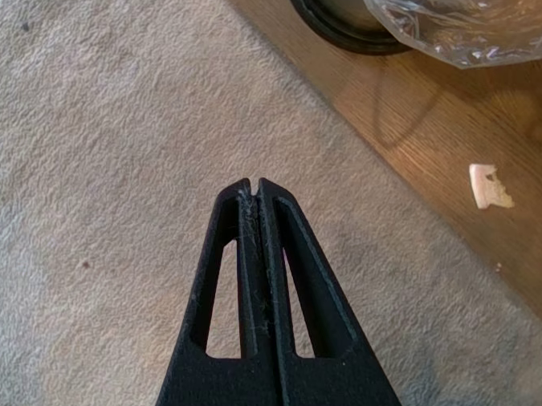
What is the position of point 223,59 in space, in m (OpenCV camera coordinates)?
(-0.056, -0.164, 0.610)

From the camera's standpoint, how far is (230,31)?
0.611 m

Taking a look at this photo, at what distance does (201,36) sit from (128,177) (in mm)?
183

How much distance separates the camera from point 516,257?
0.661 meters

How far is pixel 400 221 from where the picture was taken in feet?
2.099

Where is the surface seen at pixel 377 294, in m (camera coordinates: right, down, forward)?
(0.125, 0.110, 0.637)

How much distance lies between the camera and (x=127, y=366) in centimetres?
59.8

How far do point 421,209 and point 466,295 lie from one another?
118 mm

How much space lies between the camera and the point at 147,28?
59.8cm

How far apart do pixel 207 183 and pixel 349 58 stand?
22.1 cm

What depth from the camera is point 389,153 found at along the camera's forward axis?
639mm

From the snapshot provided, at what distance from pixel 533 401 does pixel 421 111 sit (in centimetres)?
37.8

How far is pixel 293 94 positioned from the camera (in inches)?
24.46

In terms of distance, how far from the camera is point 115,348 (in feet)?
1.955

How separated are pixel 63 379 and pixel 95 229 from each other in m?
0.184

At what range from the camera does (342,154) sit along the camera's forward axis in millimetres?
630

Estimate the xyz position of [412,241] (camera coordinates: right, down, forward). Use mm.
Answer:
(165, 47, 642)

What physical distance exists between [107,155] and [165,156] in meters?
0.067
